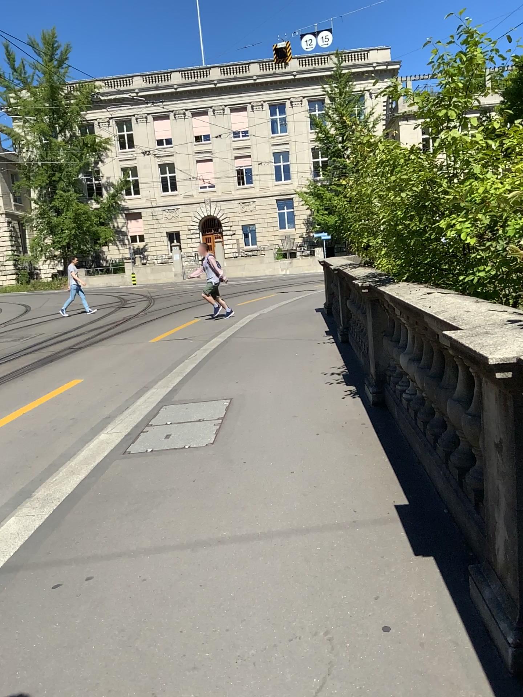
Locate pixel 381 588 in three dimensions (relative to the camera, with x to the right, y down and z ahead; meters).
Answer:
(0.48, 0.99, 2.38)

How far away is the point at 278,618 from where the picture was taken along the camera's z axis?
89.2 inches

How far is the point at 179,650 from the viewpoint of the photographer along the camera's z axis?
7.04ft

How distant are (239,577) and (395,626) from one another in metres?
0.73

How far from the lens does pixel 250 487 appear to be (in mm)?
3547

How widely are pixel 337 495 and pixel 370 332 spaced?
6.59 ft

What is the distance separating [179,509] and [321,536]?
0.92 m

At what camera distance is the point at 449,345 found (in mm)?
2271

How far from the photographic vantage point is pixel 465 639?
205 cm

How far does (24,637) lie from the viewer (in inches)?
92.7

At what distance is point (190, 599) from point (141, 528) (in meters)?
0.80

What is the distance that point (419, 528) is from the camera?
9.19ft

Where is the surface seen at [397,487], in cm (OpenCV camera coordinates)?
(77, 81, 333)

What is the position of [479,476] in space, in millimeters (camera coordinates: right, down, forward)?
(976, 585, 2623)

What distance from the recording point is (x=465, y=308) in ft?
8.33

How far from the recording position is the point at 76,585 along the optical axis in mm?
2680

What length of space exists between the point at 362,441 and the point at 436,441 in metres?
1.05
